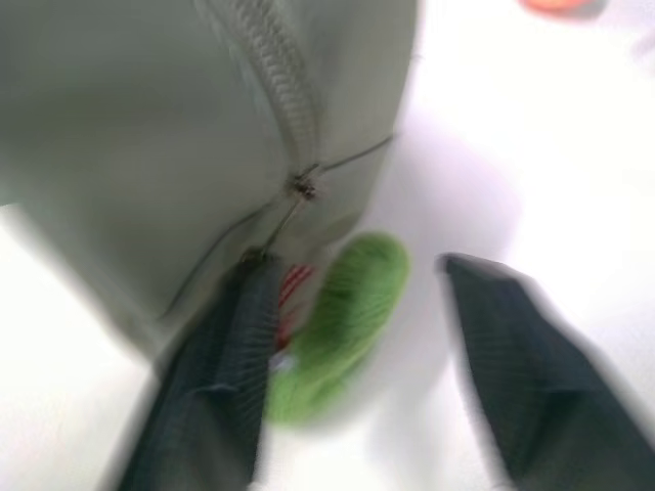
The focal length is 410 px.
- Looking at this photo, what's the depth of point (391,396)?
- 13 cm
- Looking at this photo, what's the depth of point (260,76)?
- 8 cm
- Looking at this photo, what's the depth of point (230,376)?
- 6 cm
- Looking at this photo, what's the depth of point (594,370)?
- 6 cm
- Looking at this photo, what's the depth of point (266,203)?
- 10 cm
